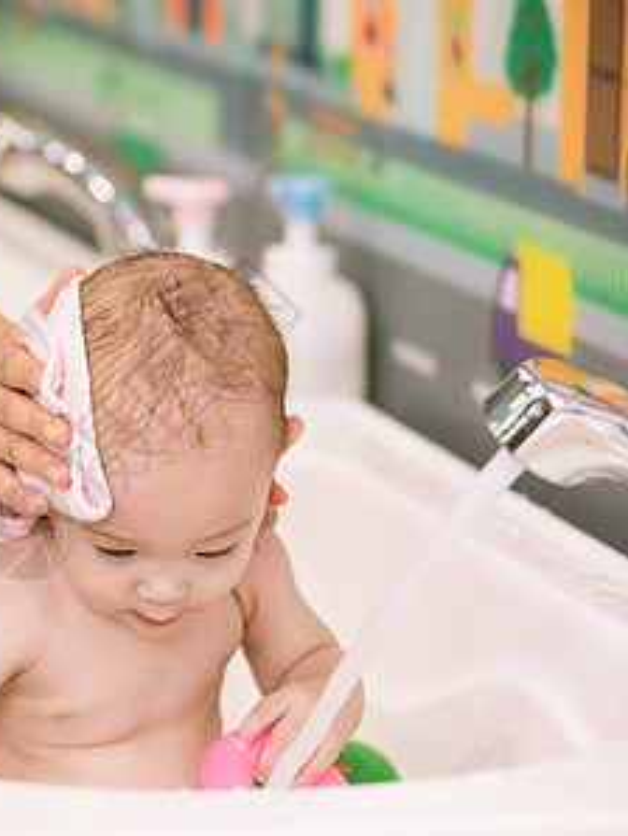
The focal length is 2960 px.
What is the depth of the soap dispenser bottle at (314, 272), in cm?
206.9
